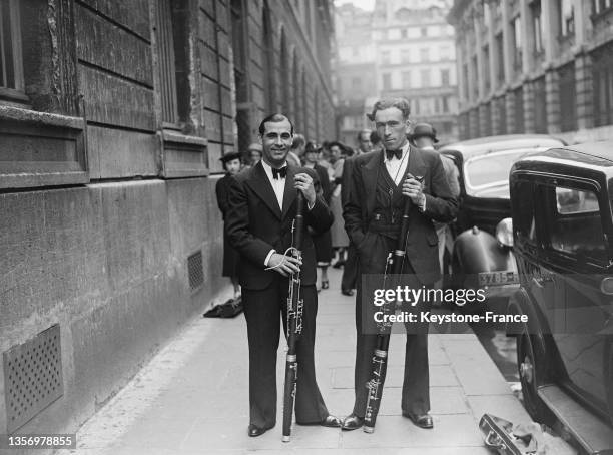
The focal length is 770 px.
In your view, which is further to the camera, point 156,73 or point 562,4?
point 562,4

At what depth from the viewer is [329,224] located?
4.68 metres

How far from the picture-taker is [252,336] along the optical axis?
4.70 metres

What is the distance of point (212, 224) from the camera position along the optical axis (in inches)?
392

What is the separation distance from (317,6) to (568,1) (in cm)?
1415

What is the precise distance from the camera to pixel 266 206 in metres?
4.59

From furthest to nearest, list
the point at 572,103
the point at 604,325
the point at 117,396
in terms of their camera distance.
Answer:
the point at 572,103 → the point at 117,396 → the point at 604,325

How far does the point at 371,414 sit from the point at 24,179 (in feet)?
7.99

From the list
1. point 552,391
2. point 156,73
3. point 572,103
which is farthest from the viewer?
point 572,103

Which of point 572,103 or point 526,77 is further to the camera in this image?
point 526,77

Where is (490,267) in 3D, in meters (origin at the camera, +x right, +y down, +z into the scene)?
(1.82, 0.39, 7.66)

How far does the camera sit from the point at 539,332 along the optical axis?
473cm

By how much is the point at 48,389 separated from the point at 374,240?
6.96 ft

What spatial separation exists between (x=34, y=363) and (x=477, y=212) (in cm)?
563

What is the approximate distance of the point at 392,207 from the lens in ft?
15.1

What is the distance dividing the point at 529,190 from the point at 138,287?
3.28 metres

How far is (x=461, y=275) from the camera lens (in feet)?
26.9

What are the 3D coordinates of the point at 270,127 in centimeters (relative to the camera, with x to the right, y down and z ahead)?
(-20, -57, 443)

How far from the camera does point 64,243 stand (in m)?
4.90

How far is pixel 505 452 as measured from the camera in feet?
13.5

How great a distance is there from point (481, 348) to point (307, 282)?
2.84 m

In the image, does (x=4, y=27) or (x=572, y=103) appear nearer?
(x=4, y=27)

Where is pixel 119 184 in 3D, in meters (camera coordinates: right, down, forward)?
(-1.49, -0.34, 6.18)
